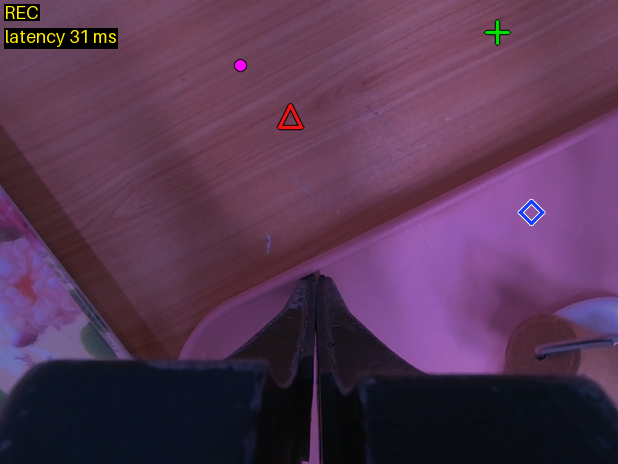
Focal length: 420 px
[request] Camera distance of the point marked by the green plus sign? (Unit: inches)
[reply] 5.6
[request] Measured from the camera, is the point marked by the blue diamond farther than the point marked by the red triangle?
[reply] Yes.
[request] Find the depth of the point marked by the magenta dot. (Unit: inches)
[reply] 5.2
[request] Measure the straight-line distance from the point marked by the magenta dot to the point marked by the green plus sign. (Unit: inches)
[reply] 3.5
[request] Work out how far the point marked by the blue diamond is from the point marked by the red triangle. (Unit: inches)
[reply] 3.9
